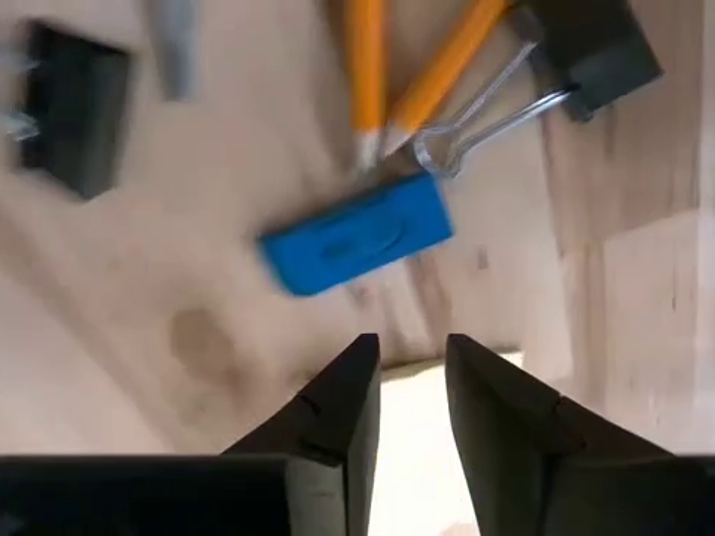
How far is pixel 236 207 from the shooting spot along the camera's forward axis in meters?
0.125

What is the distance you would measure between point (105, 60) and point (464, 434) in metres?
0.102

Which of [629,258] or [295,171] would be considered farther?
[629,258]

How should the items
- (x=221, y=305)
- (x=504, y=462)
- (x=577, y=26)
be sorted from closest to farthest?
(x=504, y=462) → (x=577, y=26) → (x=221, y=305)

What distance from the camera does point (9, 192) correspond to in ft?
0.389

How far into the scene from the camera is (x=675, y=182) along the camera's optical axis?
0.132 m

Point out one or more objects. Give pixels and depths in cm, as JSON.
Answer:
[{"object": "small blue eraser", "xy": [353, 231], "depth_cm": 12.4}]

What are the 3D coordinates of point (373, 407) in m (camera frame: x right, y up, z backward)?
(0.003, -0.024, -0.085)

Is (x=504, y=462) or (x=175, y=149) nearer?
(x=504, y=462)

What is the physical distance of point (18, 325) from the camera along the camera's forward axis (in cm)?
13.6

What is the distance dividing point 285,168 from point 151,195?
0.034 m

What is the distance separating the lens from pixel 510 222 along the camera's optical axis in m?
0.134

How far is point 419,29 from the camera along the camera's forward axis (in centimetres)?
10.8

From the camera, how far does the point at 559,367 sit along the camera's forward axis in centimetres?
16.1

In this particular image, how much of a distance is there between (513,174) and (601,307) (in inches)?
2.24

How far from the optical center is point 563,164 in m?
0.127

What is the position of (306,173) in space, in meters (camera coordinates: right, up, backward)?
(-0.013, 0.024, -0.123)

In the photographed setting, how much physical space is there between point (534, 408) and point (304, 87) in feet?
0.278
